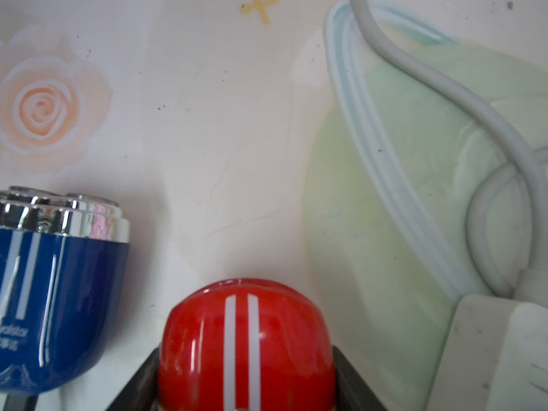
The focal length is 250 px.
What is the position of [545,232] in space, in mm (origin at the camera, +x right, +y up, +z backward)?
(135, -13, -143)

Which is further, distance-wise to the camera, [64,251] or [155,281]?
[155,281]

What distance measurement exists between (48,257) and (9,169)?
0.070 m

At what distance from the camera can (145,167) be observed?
0.402ft

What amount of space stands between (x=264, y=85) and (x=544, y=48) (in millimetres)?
164

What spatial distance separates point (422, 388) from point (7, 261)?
0.574 ft

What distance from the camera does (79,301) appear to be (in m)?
0.086

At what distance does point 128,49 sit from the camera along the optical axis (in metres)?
0.134

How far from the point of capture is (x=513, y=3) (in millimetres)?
172

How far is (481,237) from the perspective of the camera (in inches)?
5.44

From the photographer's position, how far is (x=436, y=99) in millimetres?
152

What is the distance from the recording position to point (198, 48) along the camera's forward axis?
0.458 feet

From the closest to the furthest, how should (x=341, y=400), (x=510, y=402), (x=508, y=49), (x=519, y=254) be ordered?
(x=341, y=400)
(x=510, y=402)
(x=519, y=254)
(x=508, y=49)

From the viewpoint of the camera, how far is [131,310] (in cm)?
10.9

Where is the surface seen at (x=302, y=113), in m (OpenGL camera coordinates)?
(0.015, 0.046, -0.140)

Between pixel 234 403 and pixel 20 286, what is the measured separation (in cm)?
8.1

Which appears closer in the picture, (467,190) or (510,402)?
(510,402)

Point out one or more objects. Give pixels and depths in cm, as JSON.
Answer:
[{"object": "red shaver", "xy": [243, 341], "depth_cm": 6.8}]
